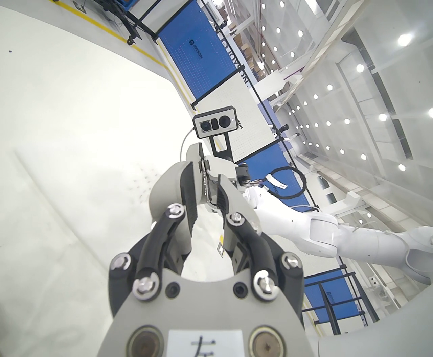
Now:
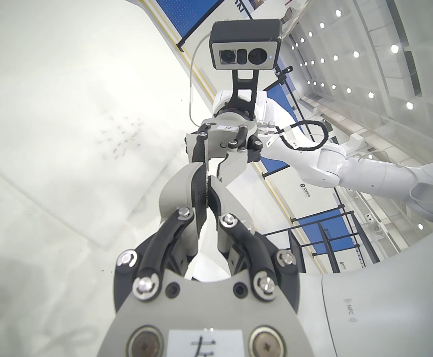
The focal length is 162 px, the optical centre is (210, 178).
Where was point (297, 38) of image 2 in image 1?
[293, 106]
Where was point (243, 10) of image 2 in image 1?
[248, 82]
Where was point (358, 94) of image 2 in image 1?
[351, 155]
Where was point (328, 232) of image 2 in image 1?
[331, 296]
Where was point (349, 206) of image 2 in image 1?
[351, 267]
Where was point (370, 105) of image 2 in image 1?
[364, 166]
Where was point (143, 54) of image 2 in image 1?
[169, 119]
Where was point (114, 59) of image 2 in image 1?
[149, 123]
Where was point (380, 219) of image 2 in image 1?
[385, 283]
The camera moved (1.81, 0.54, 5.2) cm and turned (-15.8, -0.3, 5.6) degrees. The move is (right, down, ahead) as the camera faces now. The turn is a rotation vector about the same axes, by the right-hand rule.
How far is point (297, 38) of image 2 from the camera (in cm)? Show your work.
Same point in image 1: (293, 106)
Lens distortion: too large to triangulate
Depth by eye ≈ 483.3 cm
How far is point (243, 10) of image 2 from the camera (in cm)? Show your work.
Same point in image 1: (248, 82)
Lens distortion: too large to triangulate
Depth by eye ≈ 215.9 cm
